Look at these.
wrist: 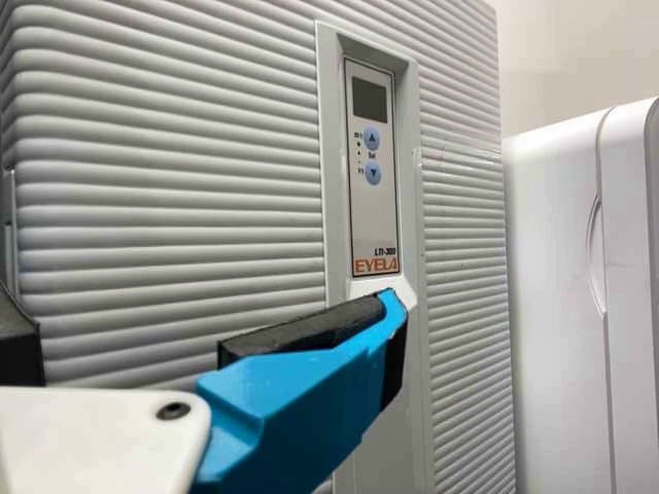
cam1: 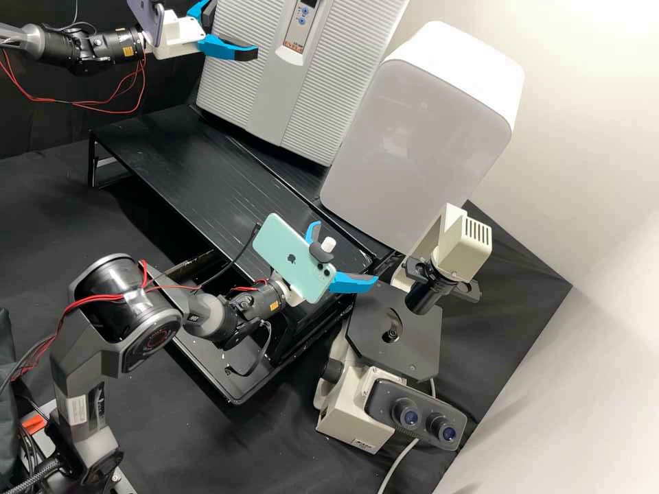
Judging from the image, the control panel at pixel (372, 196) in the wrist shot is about 4.4 inches long.
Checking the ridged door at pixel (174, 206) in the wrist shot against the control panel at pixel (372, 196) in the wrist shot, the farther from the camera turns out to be the control panel.
